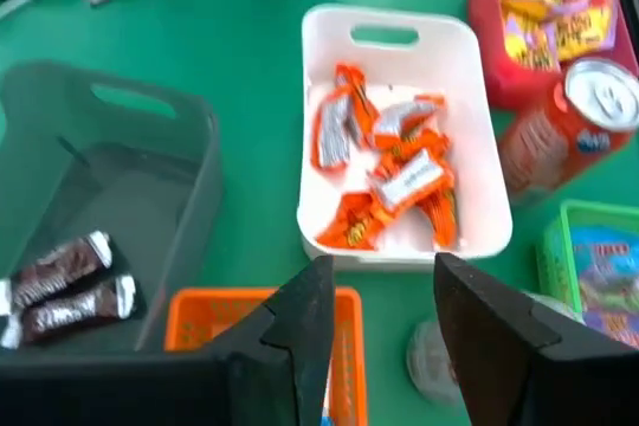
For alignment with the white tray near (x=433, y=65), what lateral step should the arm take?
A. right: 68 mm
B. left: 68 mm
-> A
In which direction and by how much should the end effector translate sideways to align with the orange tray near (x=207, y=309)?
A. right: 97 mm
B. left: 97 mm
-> B
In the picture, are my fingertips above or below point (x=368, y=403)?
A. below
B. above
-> B
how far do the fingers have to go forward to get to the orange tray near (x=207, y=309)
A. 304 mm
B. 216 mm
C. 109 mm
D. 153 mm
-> C
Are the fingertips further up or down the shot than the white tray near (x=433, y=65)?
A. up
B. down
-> B
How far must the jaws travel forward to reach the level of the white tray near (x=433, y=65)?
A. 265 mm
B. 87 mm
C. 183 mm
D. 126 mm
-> A
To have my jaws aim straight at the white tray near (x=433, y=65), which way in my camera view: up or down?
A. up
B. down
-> A
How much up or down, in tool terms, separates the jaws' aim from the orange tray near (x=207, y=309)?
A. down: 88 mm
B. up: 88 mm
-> A
